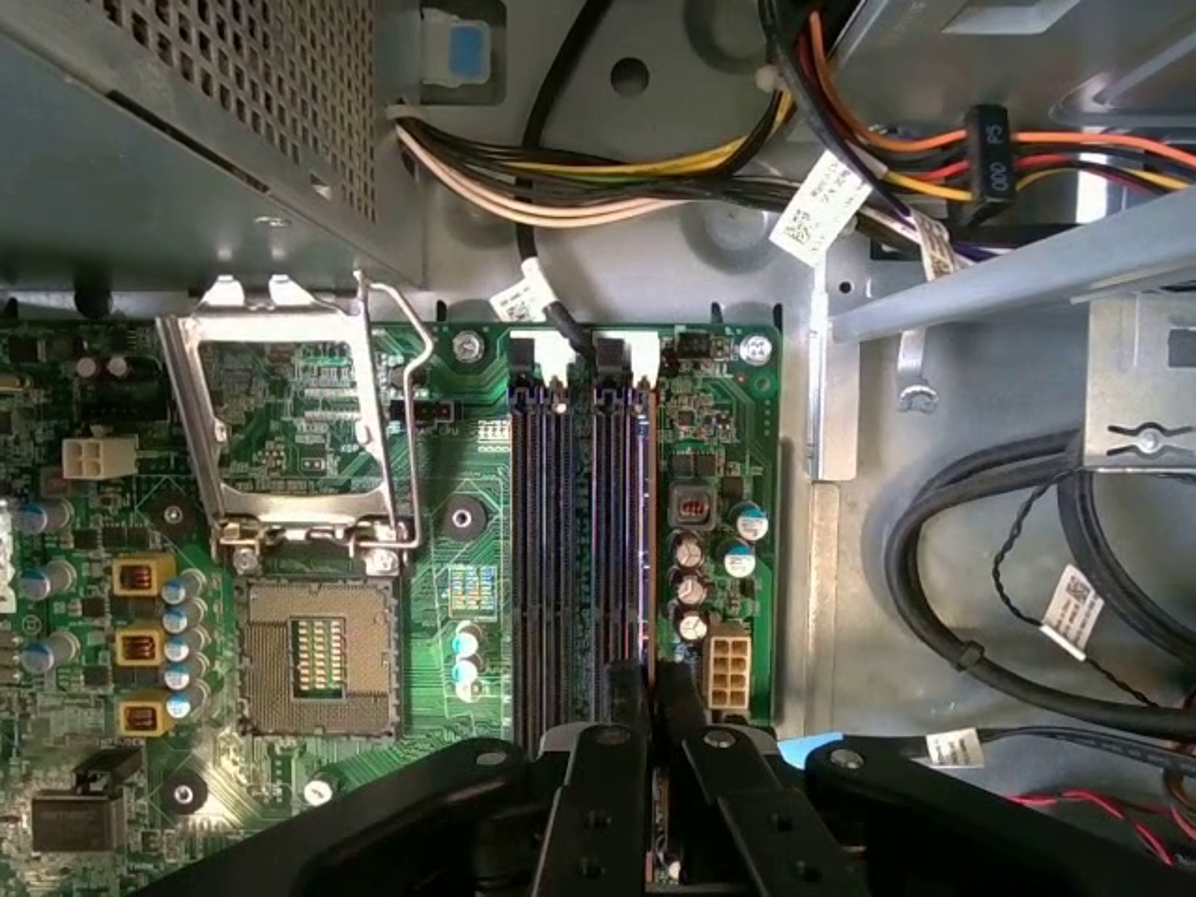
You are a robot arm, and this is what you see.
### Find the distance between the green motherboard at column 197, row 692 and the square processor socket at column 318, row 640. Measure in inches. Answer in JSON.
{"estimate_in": 1.4}

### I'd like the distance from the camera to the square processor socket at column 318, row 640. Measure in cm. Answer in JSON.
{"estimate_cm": 19.1}

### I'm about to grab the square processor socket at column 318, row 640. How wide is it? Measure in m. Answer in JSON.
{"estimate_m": 0.038}

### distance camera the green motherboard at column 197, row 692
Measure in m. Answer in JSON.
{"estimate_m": 0.190}

